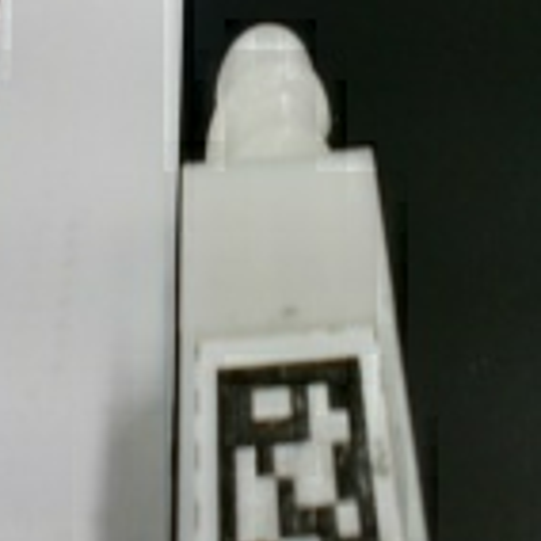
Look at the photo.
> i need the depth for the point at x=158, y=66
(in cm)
15 cm.
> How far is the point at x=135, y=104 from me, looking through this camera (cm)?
15 cm.
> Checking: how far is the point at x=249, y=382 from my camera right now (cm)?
7 cm.
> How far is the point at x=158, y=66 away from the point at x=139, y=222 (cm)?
3 cm.
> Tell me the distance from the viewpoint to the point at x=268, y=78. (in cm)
10 cm.
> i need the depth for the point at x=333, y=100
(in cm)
15 cm.
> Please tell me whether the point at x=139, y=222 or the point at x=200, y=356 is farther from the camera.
The point at x=139, y=222.
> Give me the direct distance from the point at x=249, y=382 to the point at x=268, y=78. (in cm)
4 cm.
